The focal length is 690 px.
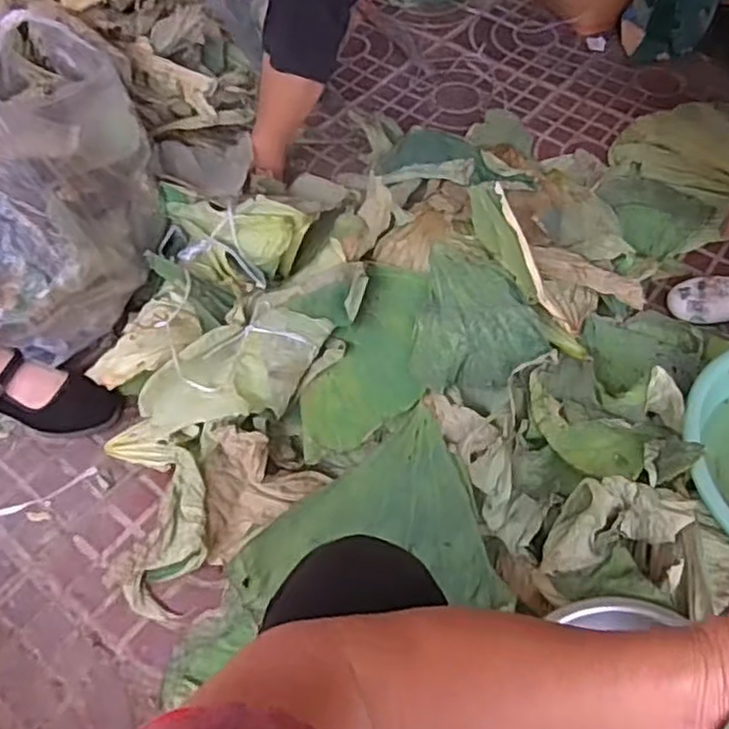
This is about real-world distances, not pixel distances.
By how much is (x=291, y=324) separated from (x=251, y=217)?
0.182 metres

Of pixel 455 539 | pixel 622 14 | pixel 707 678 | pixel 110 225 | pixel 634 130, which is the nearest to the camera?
pixel 707 678

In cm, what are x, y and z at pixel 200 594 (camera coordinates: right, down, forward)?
(-18.5, 26.7, 86.9)

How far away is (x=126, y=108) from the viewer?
3.547 ft

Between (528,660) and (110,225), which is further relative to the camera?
(110,225)

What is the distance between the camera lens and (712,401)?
2.840ft

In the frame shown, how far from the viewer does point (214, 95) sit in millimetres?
1145

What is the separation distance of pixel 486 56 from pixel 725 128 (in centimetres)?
52.8

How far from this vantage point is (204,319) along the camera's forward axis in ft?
3.319

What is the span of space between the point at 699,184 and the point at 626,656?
1.055 m

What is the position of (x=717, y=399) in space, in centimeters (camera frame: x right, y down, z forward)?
(47.7, 4.7, 88.1)

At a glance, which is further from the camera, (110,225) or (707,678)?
(110,225)

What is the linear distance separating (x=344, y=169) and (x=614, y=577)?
33.20 inches

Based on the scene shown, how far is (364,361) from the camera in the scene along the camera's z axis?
0.955 metres

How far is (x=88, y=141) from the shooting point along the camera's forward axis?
1.064 metres

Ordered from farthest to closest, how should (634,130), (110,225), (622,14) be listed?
(622,14)
(634,130)
(110,225)

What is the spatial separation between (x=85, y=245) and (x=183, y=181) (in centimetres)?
24.4

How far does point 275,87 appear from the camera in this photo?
1.041 metres

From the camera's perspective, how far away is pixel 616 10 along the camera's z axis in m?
1.420

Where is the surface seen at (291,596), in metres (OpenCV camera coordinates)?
(-0.042, 0.142, 0.449)

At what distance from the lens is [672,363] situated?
0.914 metres

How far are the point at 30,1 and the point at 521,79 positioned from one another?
89.8 centimetres
